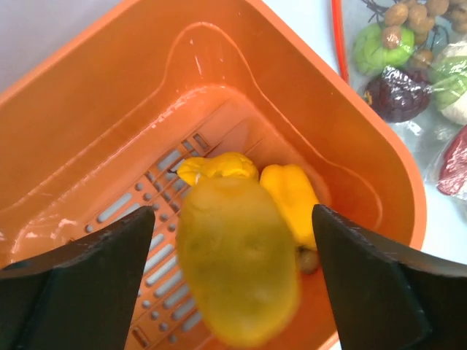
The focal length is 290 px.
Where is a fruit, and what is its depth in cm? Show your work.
Location: (398, 94)
Edge pixels: (382, 72), (418, 114)
Span in pixels = sqrt((418 - 382)**2 + (114 - 72)**2) = 55 px
Actual span ~ 6.6 cm
Depth = focal length * actual span / span in pixels = 290 * 6.6 / 55 = 34.8 cm
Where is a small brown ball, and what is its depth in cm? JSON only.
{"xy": [396, 14], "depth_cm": 30.7}
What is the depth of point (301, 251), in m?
0.27
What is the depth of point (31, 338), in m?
0.07
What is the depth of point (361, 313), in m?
0.09
